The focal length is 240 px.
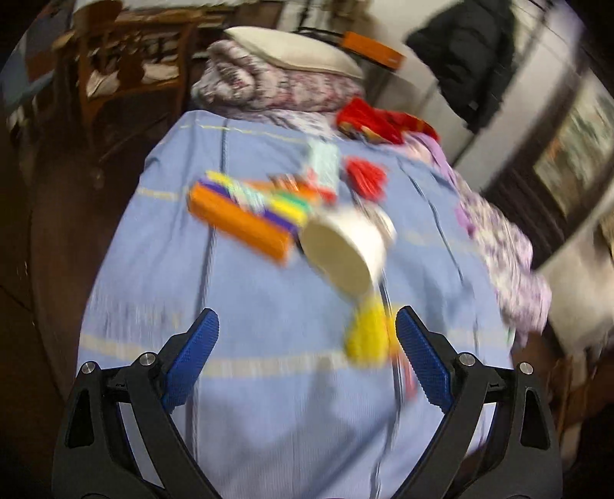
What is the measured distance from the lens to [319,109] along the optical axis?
94.6 cm

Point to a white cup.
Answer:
(345,249)

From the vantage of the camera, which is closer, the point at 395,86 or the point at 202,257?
the point at 202,257

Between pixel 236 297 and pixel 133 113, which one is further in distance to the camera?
pixel 133 113

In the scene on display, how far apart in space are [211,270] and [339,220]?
0.111 metres

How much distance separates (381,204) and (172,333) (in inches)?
10.99

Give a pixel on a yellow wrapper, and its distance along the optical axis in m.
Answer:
[366,337], 0.159 m

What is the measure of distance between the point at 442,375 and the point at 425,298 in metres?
0.180

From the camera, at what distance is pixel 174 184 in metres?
0.215

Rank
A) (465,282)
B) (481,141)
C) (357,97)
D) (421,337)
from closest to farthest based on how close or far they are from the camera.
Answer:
(421,337) → (465,282) → (357,97) → (481,141)

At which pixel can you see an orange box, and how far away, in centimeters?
(238,222), 18.5 centimeters

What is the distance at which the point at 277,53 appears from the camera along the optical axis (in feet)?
2.217

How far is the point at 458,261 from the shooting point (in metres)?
0.289

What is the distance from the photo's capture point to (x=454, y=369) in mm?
62

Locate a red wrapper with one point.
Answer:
[366,179]

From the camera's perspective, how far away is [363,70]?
1.332 m

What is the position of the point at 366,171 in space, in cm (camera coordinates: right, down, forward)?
(7.4, -9.4, 28.4)

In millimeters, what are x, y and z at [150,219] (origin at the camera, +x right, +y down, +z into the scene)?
(-146, -24, 184)

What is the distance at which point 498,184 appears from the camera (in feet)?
3.072

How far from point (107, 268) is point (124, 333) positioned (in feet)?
0.197

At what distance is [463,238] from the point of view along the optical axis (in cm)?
33.4
